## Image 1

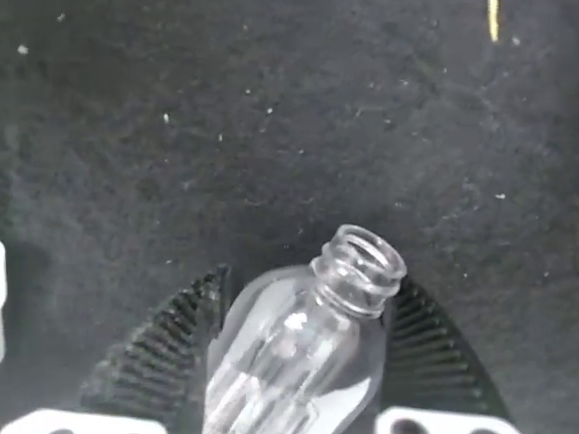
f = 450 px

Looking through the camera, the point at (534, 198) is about 4.6 inches away.
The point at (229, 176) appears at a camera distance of 4.6 inches.
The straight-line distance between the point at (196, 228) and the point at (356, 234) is 1.7 inches.
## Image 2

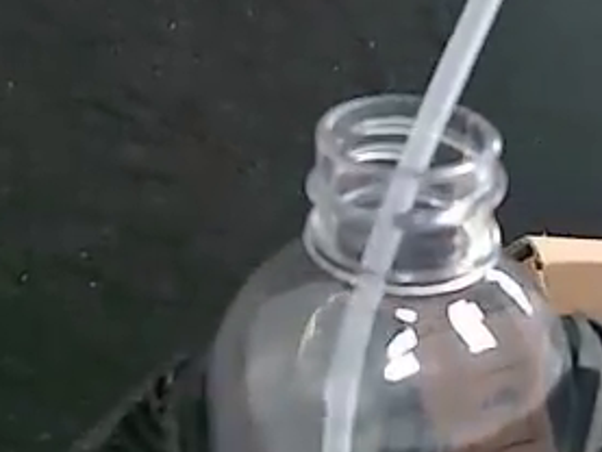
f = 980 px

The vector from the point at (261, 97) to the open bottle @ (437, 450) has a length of 6.4 inches.
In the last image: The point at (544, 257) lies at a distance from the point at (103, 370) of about 3.9 inches.
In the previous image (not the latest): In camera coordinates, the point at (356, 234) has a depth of 4.7 inches.
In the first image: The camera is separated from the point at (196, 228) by 4.9 inches.
